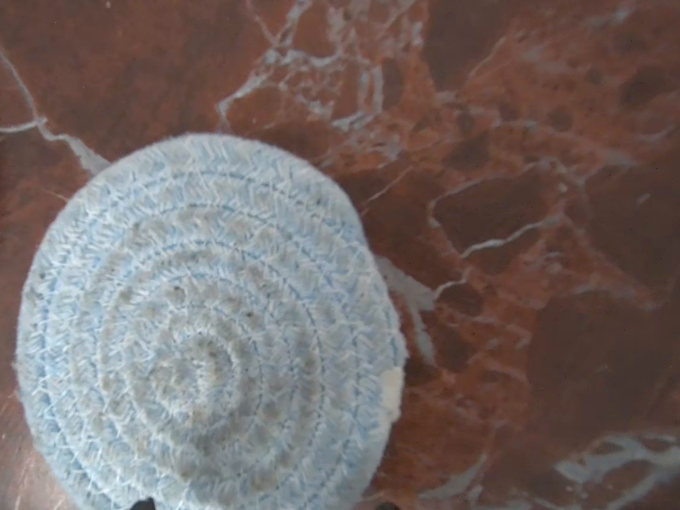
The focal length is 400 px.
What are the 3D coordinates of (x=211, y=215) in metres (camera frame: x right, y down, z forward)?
(-0.033, -0.009, 0.098)

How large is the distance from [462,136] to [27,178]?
4.61 inches

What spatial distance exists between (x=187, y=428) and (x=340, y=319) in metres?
0.049

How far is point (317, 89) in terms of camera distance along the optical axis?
0.345 ft

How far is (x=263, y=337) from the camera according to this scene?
98 millimetres

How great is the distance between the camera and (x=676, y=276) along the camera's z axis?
0.108 m

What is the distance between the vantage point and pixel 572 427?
107mm

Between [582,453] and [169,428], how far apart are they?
10.2cm

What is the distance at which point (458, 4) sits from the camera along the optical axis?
0.106 m

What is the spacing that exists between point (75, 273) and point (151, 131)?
0.041m

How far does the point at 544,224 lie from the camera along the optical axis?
107mm

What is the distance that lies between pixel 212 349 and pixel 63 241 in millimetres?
49

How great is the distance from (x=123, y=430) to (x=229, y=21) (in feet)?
0.344

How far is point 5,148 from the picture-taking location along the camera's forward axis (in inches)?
4.00

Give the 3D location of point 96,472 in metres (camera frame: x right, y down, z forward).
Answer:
(-0.067, 0.057, 0.097)

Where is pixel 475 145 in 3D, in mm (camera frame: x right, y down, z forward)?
(31, -24, 107)

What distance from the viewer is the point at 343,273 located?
9.9 cm

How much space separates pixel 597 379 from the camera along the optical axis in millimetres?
107
